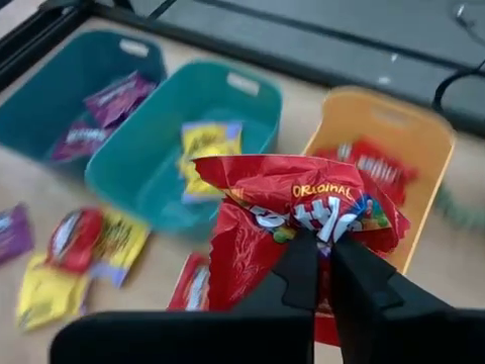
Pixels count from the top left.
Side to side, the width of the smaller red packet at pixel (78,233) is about 0.045 m.
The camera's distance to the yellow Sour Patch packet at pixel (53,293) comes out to 0.340 m.
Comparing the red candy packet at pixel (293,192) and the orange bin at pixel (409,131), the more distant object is the orange bin.
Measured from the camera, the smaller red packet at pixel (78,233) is 0.348 m away.
